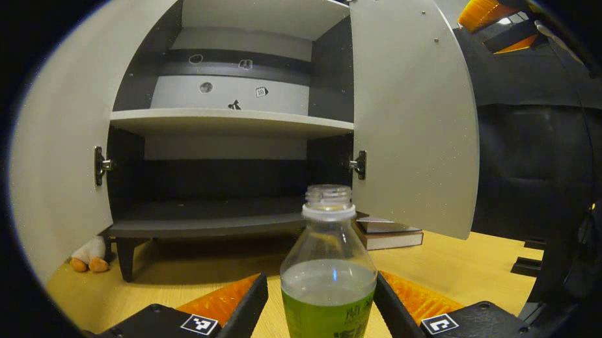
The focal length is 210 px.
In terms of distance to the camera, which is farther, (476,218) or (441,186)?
(476,218)

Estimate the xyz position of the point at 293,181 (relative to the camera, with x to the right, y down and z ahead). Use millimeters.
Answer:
(-25, 44, 643)

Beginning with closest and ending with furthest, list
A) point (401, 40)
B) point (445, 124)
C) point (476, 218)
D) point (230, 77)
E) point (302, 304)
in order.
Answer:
point (302, 304), point (445, 124), point (401, 40), point (230, 77), point (476, 218)

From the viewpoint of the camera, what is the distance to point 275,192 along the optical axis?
0.618 m

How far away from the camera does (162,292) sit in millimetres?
252

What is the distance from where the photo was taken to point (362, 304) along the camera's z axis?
0.097 m

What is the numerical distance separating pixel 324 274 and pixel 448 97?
11.79 inches

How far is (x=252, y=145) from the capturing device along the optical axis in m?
0.581

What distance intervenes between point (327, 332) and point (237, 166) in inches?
20.78

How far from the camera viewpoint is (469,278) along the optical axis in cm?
25.5

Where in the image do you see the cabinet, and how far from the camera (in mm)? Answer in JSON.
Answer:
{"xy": [230, 120], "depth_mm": 324}

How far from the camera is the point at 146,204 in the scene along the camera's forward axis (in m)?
0.393

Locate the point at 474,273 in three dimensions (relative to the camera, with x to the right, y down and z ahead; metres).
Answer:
(0.362, 0.244, 0.267)

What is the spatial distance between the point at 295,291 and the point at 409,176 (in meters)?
0.272

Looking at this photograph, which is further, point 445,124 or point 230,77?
point 230,77

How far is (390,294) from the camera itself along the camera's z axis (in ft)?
0.317

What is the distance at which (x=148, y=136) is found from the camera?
0.433 metres

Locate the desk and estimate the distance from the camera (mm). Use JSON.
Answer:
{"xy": [478, 260], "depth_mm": 311}

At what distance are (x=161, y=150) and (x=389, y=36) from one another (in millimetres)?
623
